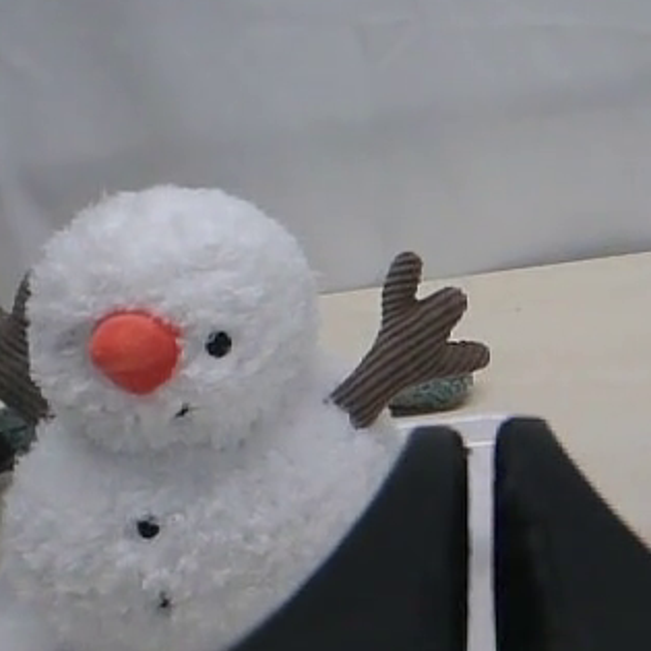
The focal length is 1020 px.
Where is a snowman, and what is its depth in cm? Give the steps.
Pixel: (207, 455)
Edge pixels: (25, 598), (304, 257)
Apparent span = √((304 - 25)² + (598 - 257)²) = 441 px
Actual span ≈ 15.5 cm
Depth = focal length × actual span / apparent span = 1020 × 15.5 / 441 = 35.9 cm
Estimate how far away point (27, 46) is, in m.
0.67
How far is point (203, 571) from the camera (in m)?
0.36
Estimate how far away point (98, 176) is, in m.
0.71
